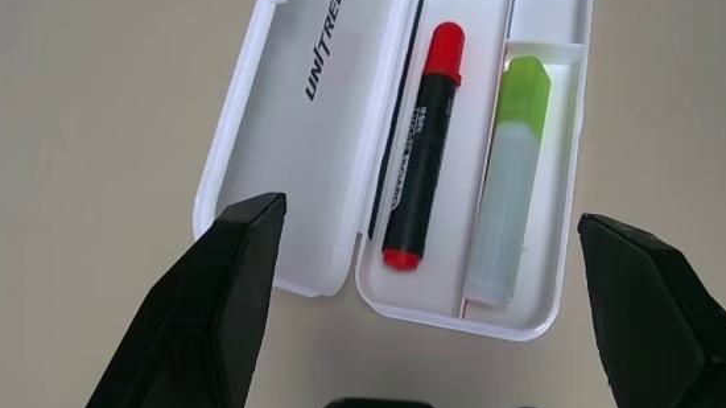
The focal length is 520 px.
Longest visible extent of the lime-green highlighter @ (514, 180)?
a: 2.2 in
b: 1.1 in
c: 4.5 in
d: 0.5 in
c

teleop here, will the red marker @ (421, 145) fit between the pads at 1.3 in open?
a: Yes
b: No
a

Planning a pinch grasp on the lime-green highlighter @ (514, 180): how wide is it? (in inches)
0.8 in

